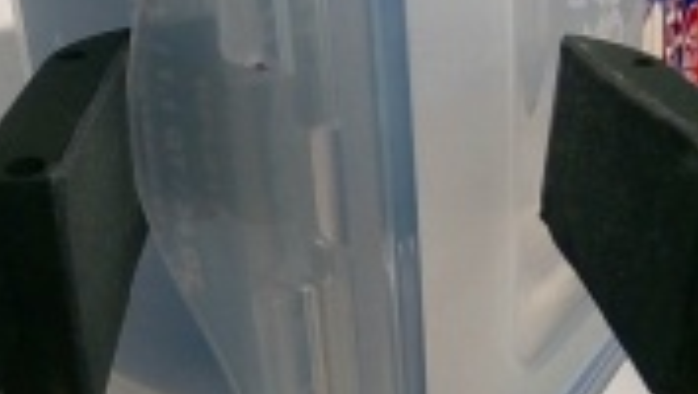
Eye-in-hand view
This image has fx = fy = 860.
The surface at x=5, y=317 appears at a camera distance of 3.0 inches.
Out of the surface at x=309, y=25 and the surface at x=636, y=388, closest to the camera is the surface at x=309, y=25.
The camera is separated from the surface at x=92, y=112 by 3.4 inches.
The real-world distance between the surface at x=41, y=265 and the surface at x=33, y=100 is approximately 0.8 inches.
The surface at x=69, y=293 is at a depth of 3.0 inches.
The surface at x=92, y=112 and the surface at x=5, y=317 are 0.9 inches apart.
